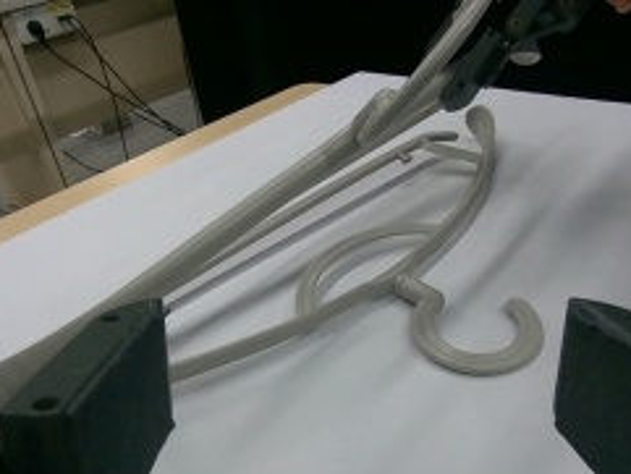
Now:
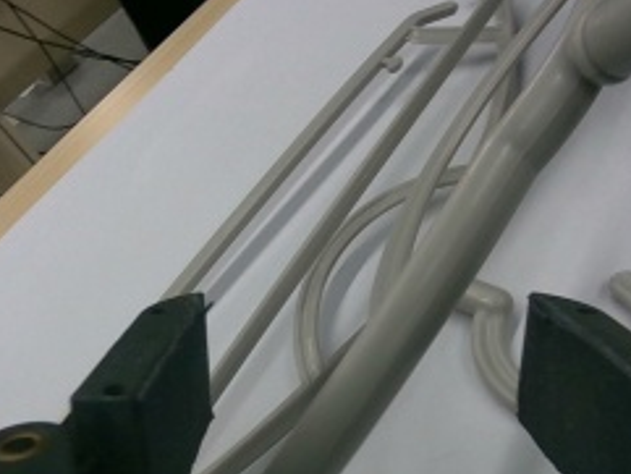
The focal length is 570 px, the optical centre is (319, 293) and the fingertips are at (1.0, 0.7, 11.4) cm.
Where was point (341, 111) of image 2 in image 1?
[361, 178]
